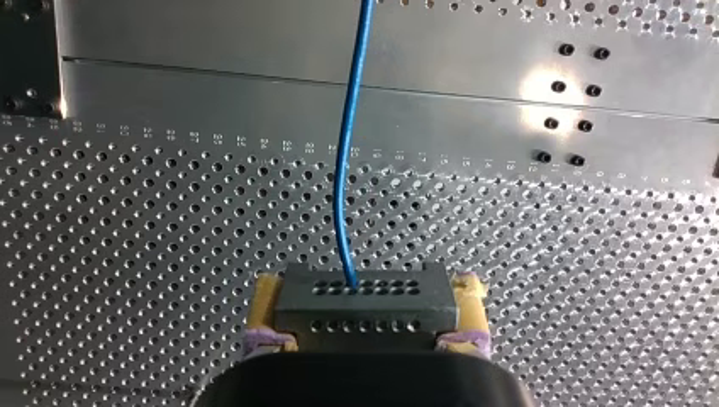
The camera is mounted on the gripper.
Is the perforated metal counter at (x=170, y=255) less than 0.6 m from the camera? Yes or no?
Yes.

Estimate the distance between the camera and the spot at pixel (x=261, y=182). (in metres) Round it.
0.46 m.

How far away does the spot at pixel (x=21, y=216) sit from the point where this was shot (metres)? Round it.
0.46 m.

Is the gap between the camera and the spot at pixel (x=350, y=229) smaller than 0.7 m? Yes or no?
Yes.

From this vantage point, how far off is the spot at pixel (x=555, y=226) (metres)? Round it.
0.47 m.

Please estimate how far the perforated metal counter at (x=170, y=255) lies from the spot at pixel (x=261, y=182). (in metres) Round it.
0.11 m.

